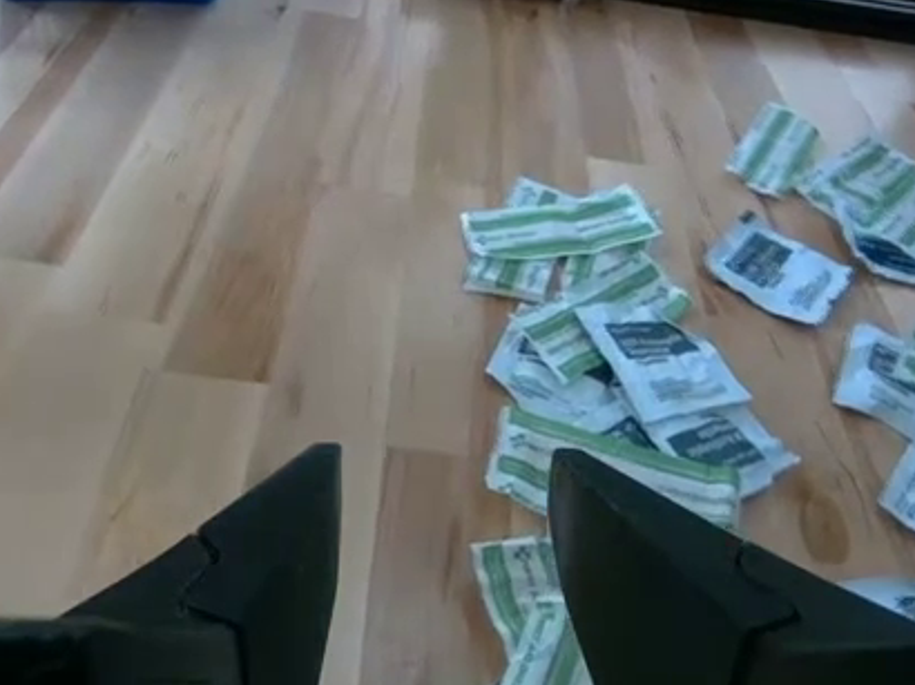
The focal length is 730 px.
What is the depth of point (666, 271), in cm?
32.5
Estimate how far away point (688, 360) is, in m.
0.28
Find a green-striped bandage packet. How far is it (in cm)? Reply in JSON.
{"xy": [771, 159], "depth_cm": 39.0}
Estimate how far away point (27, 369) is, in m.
0.25
